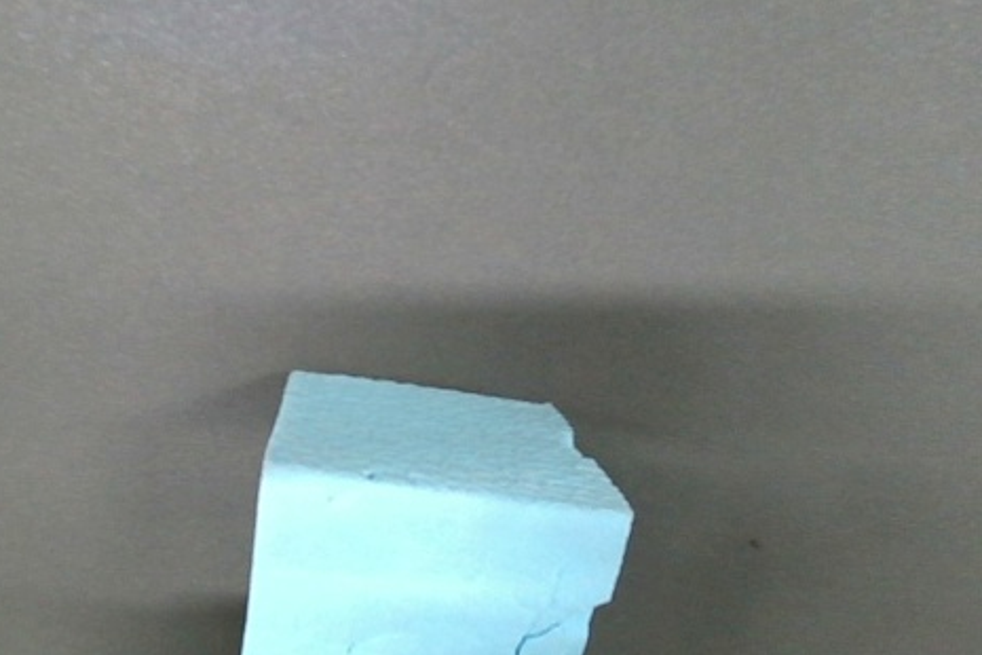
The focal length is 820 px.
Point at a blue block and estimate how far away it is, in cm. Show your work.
Location: (440, 539)
Endpoints: (252, 577), (588, 624)
Span in pixels = sqrt((588 - 252)**2 + (624 - 577)**2) = 339 px
Actual span ~ 5.6 cm
Depth = focal length * actual span / span in pixels = 820 * 5.6 / 339 = 13.5 cm
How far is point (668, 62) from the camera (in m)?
0.155
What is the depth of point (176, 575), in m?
0.187
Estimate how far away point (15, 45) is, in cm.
16.0
